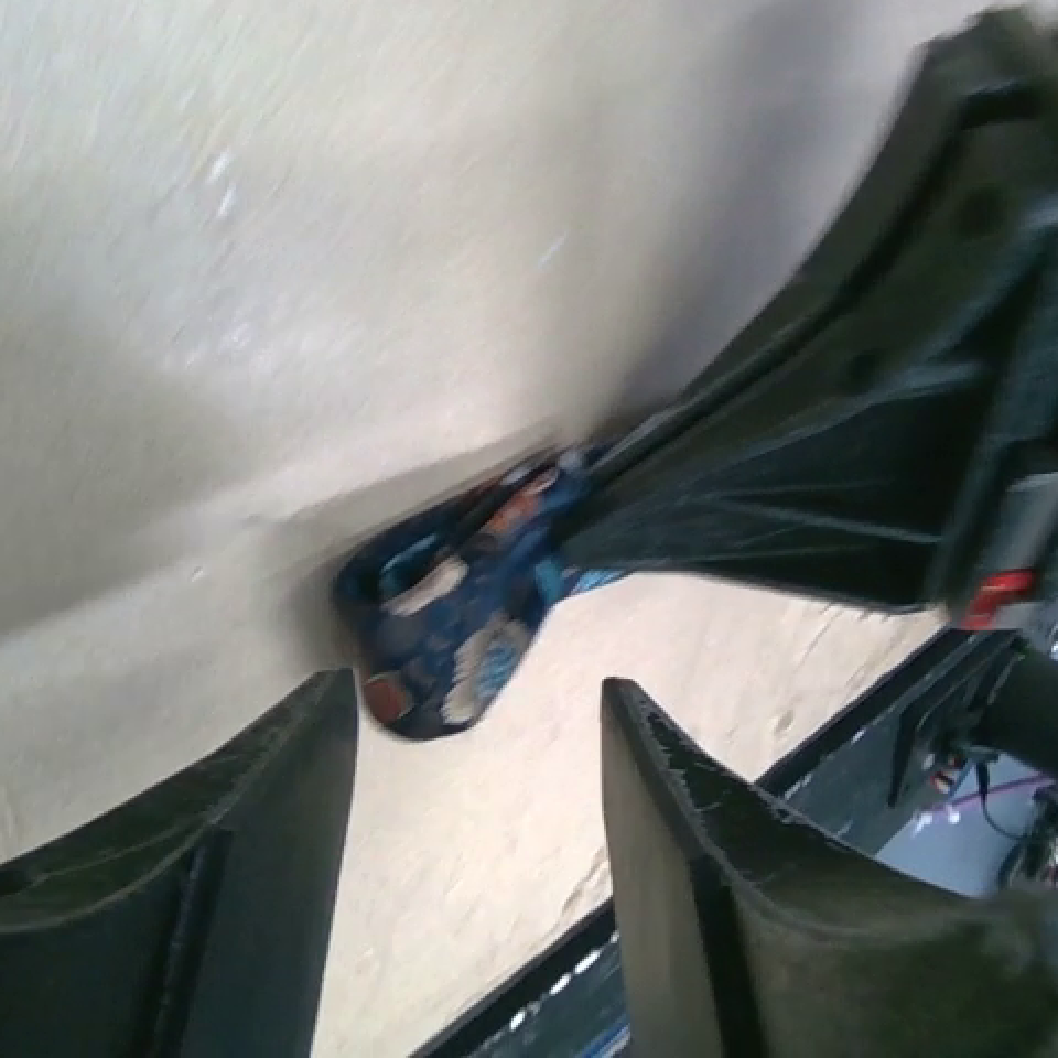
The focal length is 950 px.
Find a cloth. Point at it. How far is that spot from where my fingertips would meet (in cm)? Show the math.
Where the fingertips would meet: pixel (476, 691), depth ≈ 14.8 cm
Cloth: pixel (450, 589), depth ≈ 19.1 cm
Forward = object depth − fingertip depth = 19.1 − 14.8 = 4.3 cm
Right of the fingertips ≈ -0.7 cm
Down from the fingertips ≈ -1.3 cm
Distance = √(forward² + right² + down²) = √(4.3² + (-0.7)² + (-1.3)²) = 4.5 cm
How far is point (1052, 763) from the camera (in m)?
0.506
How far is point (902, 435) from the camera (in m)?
0.181
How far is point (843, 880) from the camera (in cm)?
7.1
